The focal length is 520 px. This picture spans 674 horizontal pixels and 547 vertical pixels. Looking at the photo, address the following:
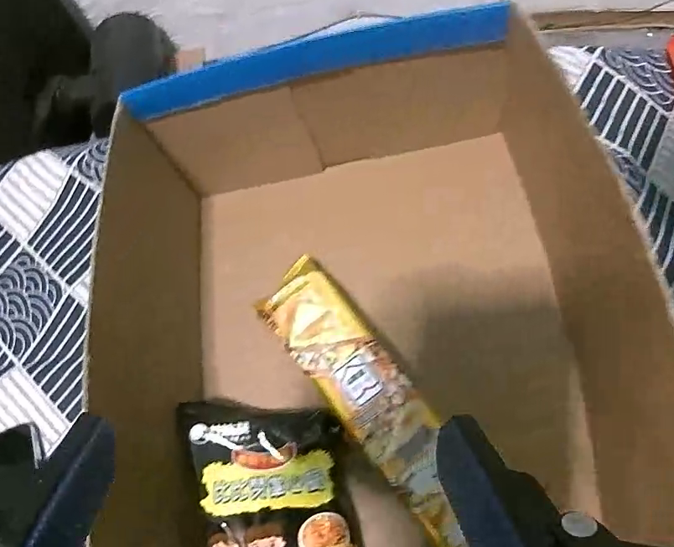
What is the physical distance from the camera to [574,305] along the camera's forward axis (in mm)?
257

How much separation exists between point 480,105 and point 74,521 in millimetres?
305

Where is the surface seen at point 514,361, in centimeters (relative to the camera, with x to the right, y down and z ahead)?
(10.0, 4.8, 27.5)

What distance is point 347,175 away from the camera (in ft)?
1.12

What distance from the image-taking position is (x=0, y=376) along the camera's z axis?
0.33m

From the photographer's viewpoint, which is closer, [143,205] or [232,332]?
[143,205]

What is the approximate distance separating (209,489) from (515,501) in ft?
0.64

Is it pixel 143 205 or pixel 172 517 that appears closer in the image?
pixel 172 517

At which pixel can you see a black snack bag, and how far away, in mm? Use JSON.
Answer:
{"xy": [273, 511], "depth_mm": 229}

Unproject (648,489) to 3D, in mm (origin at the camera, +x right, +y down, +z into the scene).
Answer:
(136, 89, 176)

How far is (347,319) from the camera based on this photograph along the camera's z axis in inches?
10.60

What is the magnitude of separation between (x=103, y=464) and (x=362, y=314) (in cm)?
21.8

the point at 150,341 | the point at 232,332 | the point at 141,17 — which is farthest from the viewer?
the point at 141,17

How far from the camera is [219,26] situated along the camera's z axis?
808 millimetres

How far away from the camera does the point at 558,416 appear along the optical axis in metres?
0.26

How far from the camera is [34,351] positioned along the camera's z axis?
332mm

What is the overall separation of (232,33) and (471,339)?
0.76m

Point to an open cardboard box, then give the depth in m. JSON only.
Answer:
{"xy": [629, 222], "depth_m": 0.180}

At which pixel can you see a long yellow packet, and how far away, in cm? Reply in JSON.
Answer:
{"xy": [353, 381], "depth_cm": 25.4}

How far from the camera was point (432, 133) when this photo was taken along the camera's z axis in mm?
325
